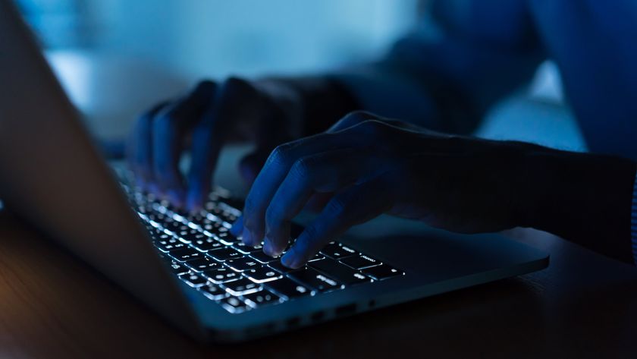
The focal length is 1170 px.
How far into the scene is the laptop keyboard at (240, 262), counting from the camera, in centimeters? Format: JSON
=> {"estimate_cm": 75.8}
How far into the scene is point (149, 169), counting from the camera, in centimeters? Format: JSON
=> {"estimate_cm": 103.0}
How far into the scene is point (468, 203), counting from the camera, in centimeters? Format: JSON
=> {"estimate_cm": 82.2}
How far into the scene is point (356, 184), counting from the camera, in centimeters? Format: JSON
=> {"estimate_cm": 79.1}
How far into the scene is point (484, 198), counting from the camera, in centimeters? Format: JSON
=> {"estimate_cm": 82.7}
Measure the straight-line distance from the laptop keyboard at (240, 262) to point (149, 169). Give it in centimeters. Format: JSON
=> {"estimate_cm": 29.6}
distance from point (468, 203) to point (356, 184), in centimeters? Format: JSON
=> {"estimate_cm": 8.6}
